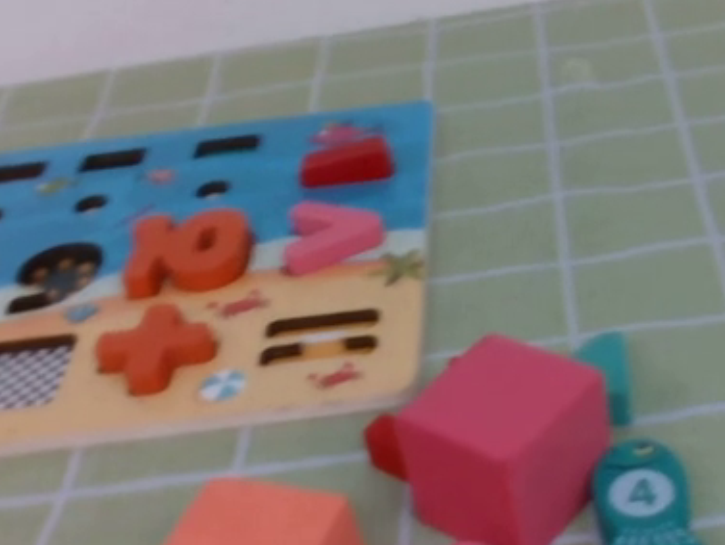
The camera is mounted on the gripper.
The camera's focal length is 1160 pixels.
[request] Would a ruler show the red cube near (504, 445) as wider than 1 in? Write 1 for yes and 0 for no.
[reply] 1
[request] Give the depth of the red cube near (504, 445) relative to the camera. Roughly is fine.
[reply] 10 in
